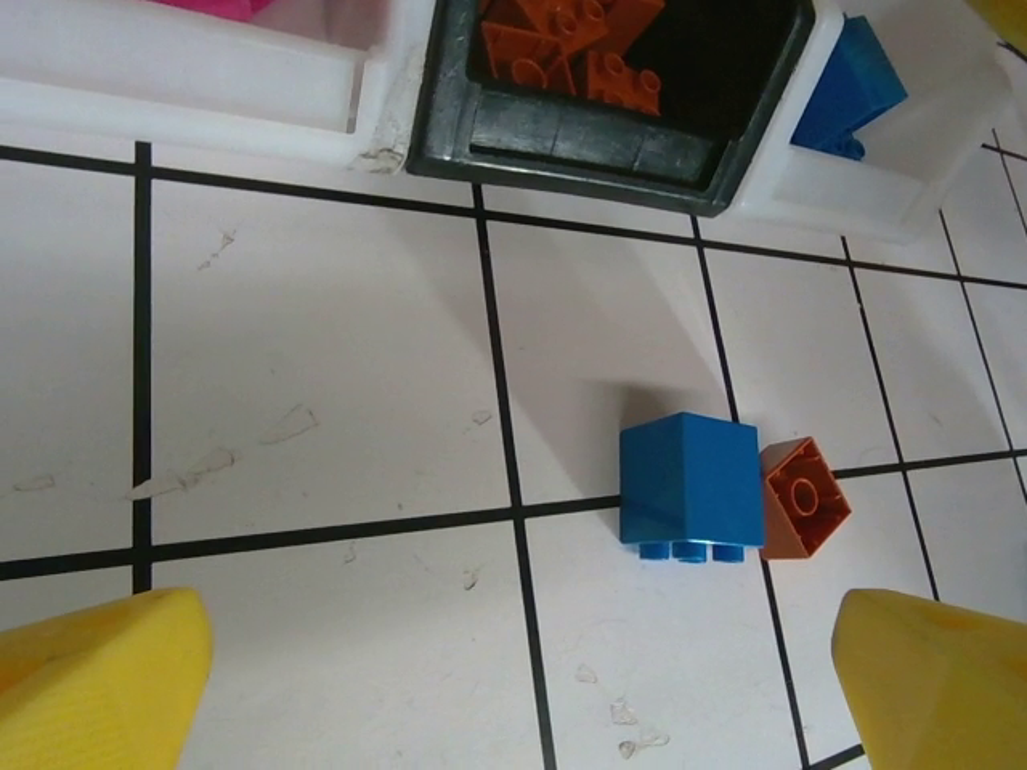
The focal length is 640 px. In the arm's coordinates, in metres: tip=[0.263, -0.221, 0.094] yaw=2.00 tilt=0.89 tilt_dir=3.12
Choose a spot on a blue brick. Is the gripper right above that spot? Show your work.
Blue brick: pixel (690, 466)
Spot straight below the gripper: (359, 607)
Gap right in the picture ≈ 0.087 m
Gap up in the picture ≈ 0.041 m
Picture right, in the arm's axes = (cos(yaw), sin(yaw)) = (cos(2.00), sin(2.00)) = (-0.416, 0.909)
Picture up, in the arm's axes = (-sin(yaw), cos(yaw)) = (-0.909, -0.416)
Move = gap right · picture right + gap up · picture up = 0.087 · (-0.416, 0.909) + 0.041 · (-0.909, -0.416) = (-0.073, 0.062) m
Target = tip + move = (0.263, -0.221) + (-0.073, 0.062) = (0.190, -0.159) m
Length of the move = √((-0.073)² + 0.062²) = 0.096 m
Lined up (within 0.02 m)? 0.096 ≥ 0.02, so no
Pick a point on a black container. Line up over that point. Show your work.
Black container: pixel (726, 55)
Spot straight below the gripper: (359, 607)
Gap right in the picture ≈ 0.096 m
Gap up in the picture ≈ 0.179 m
Picture right, in the arm's axes = (cos(yaw), sin(yaw)) = (cos(2.00), sin(2.00)) = (-0.416, 0.909)
Picture up, in the arm's axes = (-sin(yaw), cos(yaw)) = (-0.909, -0.416)
Move = gap right · picture right + gap up · picture up = 0.096 · (-0.416, 0.909) + 0.179 · (-0.909, -0.416) = (-0.203, 0.013) m
Target = tip + move = (0.263, -0.221) + (-0.203, 0.013) = (0.060, -0.208) m
Length of the move = √((-0.203)² + 0.013²) = 0.203 m
Lined up already (within 0.02 m)? 0.203 ≥ 0.02, so no
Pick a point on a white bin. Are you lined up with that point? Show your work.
White bin: pixel (323, 92)
Spot straight below the gripper: (359, 607)
Gap right in the picture ≈ -0.031 m
Gap up in the picture ≈ 0.121 m
Picture right, in the arm's axes = (cos(yaw), sin(yaw)) = (cos(2.00), sin(2.00)) = (-0.416, 0.909)
Picture up, in the arm's axes = (-sin(yaw), cos(yaw)) = (-0.909, -0.416)
Move = gap right · picture right + gap up · picture up = -0.031 · (-0.416, 0.909) + 0.121 · (-0.909, -0.416) = (-0.097, -0.079) m
Target = tip + move = (0.263, -0.221) + (-0.097, -0.079) = (0.166, -0.300) m
Length of the move = √((-0.097)² + (-0.079)²) = 0.125 m
Lined up (within 0.02 m)? 0.125 ≥ 0.02, so no
